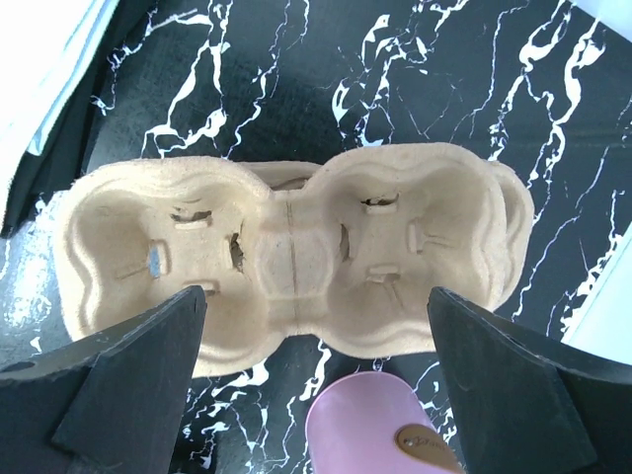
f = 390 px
- In this picture, how far from the camera is the point at (471, 16)?
- Along the camera's viewing axis, the point at (471, 16) is 27.3 centimetres out.
- What distance separates the point at (309, 86) from the camera?
- The camera sees the point at (309, 86) at a depth of 26.8 centimetres.
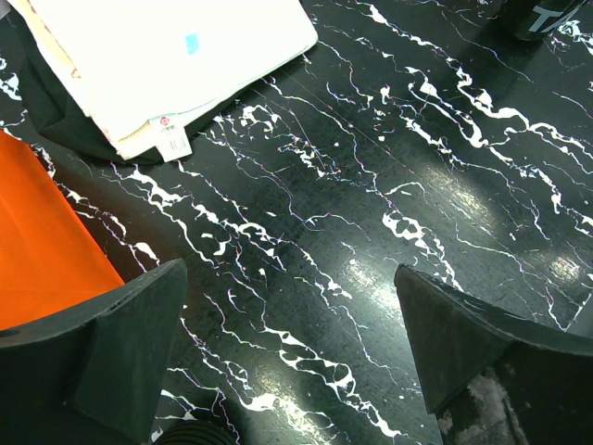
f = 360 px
- In this picture, how far from the camera is the point at (344, 413)?
- Along the camera's viewing axis, the point at (344, 413) is 33.2 centimetres out.
- What distance separates the point at (279, 26) from the camera?
- The camera sees the point at (279, 26) at a depth of 39.0 centimetres.
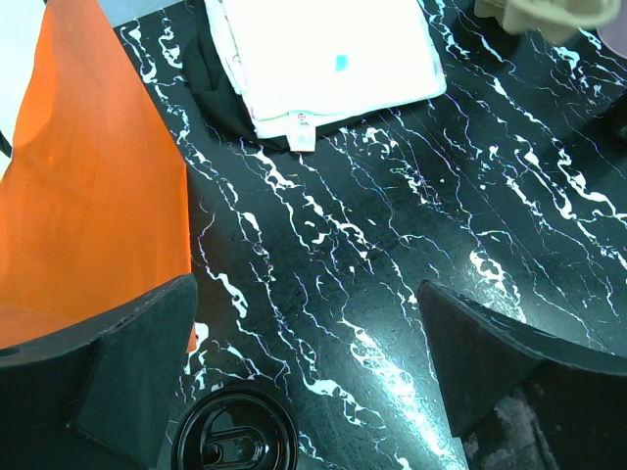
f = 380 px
- In this picture, how far from the camera is the point at (146, 211)?
- Along the camera's viewing axis, the point at (146, 211) is 27.9 centimetres out.
- What distance separates the point at (22, 355) from the camera?
- The camera sees the point at (22, 355) at a depth of 7.0 centimetres.
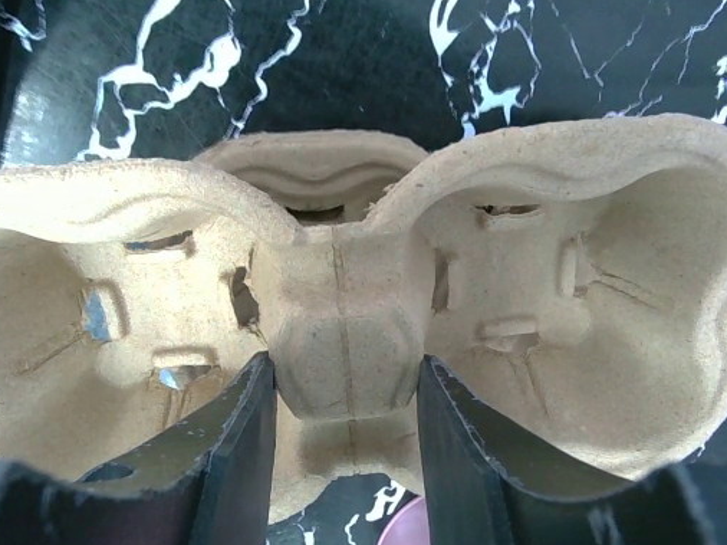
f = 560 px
- In this picture, how far from the camera is the point at (568, 434)?
- Along the camera's viewing axis, the point at (568, 434) is 15.8 centimetres out.
- What distance separates the point at (210, 501) from the camera?
- The camera sees the point at (210, 501) at a depth of 7.2 centimetres.
